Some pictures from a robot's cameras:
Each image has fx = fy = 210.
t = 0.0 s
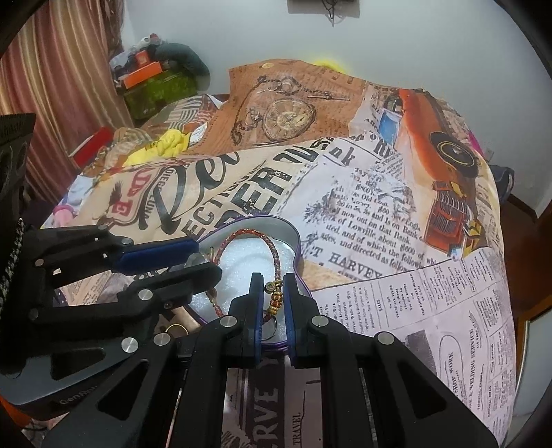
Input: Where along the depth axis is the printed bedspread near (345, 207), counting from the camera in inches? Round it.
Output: 8 inches
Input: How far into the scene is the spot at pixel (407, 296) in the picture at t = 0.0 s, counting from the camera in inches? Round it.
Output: 5 inches
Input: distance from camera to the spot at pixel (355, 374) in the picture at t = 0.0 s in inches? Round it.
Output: 2 inches
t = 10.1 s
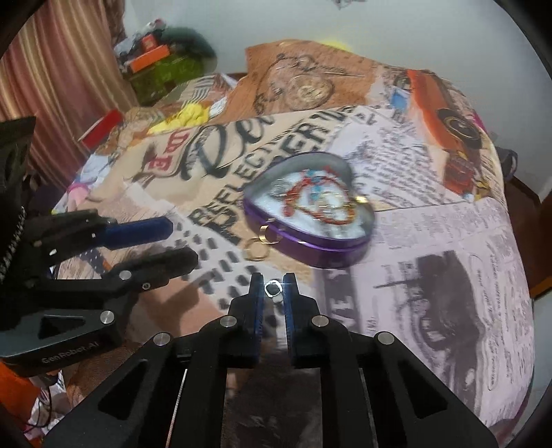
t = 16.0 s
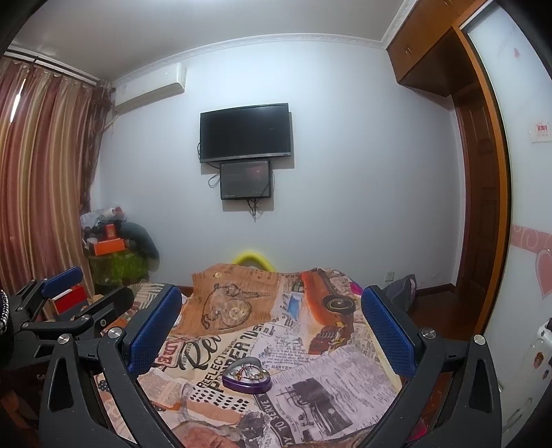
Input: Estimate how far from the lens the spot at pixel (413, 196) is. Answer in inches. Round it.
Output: 60 inches
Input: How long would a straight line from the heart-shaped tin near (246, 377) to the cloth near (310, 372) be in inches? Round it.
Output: 6 inches
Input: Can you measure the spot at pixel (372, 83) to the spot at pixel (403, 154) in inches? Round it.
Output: 27 inches
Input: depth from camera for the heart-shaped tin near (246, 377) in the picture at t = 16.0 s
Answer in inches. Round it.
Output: 14 inches
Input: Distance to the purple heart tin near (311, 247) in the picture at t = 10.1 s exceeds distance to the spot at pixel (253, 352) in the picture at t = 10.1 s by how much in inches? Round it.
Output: 3 inches
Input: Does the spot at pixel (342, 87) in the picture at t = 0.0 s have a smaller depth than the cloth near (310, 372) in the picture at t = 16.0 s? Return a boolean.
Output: false
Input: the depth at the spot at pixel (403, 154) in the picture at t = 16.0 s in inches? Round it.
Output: 58 inches
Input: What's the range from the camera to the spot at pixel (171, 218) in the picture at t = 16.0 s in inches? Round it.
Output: 69 inches
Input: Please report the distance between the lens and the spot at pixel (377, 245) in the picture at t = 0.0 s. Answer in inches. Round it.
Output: 7 inches
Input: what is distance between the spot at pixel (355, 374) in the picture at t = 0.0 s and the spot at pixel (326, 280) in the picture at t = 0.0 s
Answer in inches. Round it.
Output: 4 inches
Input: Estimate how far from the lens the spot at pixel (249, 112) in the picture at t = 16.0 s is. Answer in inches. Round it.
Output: 59 inches
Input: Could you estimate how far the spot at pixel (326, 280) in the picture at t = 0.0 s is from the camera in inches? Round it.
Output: 6 inches
